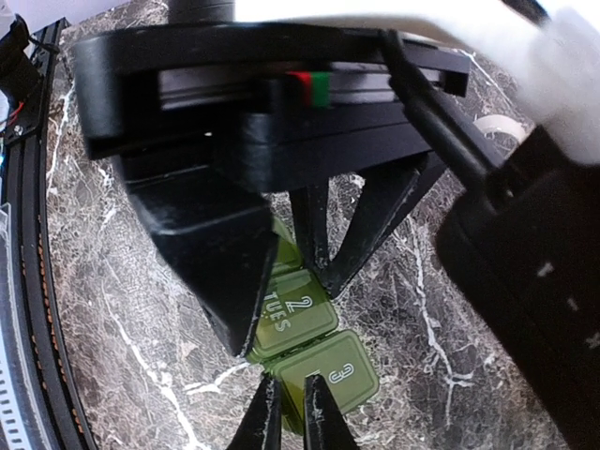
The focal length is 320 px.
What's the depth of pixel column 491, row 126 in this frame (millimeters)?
203 mm
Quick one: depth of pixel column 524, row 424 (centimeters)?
22.8 cm
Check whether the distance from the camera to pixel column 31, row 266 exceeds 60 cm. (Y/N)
N
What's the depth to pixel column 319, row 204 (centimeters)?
12.7 cm
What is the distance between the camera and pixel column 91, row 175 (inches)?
12.1 in
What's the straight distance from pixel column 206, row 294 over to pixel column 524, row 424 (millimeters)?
363 mm
